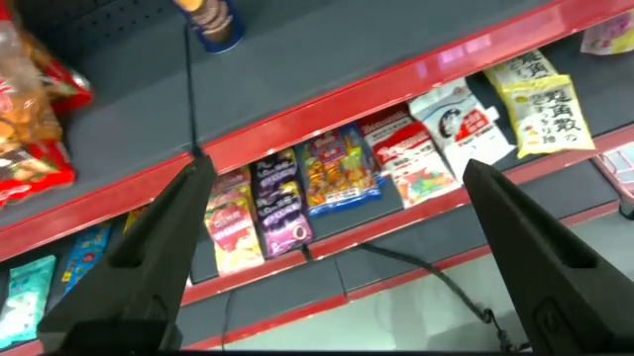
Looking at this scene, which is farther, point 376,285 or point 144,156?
point 376,285

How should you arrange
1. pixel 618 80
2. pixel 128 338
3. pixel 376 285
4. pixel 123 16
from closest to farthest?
1. pixel 128 338
2. pixel 123 16
3. pixel 618 80
4. pixel 376 285

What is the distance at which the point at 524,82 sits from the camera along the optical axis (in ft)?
2.45

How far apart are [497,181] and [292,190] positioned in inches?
27.17

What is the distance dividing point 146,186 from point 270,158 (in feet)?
1.53

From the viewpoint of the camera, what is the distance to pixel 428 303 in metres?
1.07

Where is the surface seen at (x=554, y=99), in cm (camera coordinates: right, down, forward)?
(51.3, -18.4, 70.8)

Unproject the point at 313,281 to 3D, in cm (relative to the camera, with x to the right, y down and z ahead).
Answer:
(-0.7, 31.9, 109.0)

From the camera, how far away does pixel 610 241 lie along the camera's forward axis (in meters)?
1.01

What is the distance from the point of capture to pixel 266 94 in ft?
1.26

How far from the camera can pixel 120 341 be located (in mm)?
64

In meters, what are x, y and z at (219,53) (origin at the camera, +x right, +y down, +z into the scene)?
(-0.133, -0.180, 0.454)

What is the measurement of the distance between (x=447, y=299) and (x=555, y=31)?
0.91 m

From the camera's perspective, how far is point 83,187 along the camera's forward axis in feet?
1.34

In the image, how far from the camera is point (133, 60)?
0.52m

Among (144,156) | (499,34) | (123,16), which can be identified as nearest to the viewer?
(499,34)

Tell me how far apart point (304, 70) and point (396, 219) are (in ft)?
1.44

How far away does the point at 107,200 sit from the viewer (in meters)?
0.41

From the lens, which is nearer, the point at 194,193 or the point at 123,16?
the point at 194,193

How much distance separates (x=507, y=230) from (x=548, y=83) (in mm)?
817

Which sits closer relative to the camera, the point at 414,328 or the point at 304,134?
the point at 304,134

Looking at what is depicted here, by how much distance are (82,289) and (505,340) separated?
114.3 cm

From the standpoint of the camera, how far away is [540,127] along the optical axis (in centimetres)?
68.8
